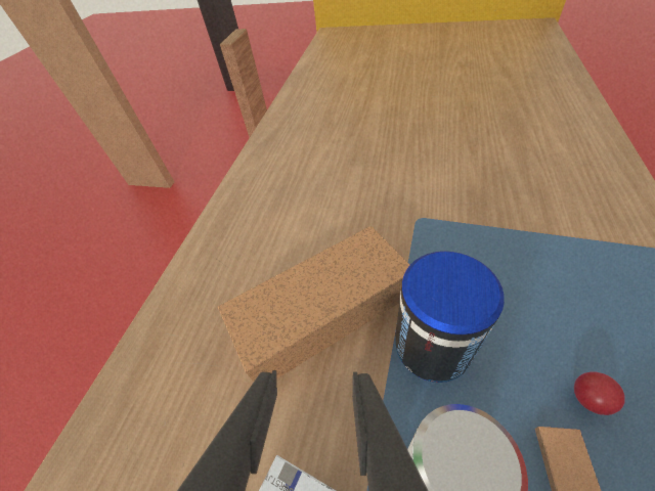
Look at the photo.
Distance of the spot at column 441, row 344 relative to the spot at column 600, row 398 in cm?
14.1
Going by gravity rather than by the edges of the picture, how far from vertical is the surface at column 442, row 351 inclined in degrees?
0
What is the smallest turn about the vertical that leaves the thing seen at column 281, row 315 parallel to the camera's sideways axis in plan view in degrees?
31
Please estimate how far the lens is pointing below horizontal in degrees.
49
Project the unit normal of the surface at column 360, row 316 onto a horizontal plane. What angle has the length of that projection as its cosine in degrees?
0
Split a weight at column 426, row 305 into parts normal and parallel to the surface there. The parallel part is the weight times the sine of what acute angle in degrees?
0
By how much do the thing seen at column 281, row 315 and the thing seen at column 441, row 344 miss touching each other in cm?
1.9
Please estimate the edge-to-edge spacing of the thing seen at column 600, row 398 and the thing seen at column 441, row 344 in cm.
8.1
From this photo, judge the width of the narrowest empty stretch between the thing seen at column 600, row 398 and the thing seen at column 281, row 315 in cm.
15.9
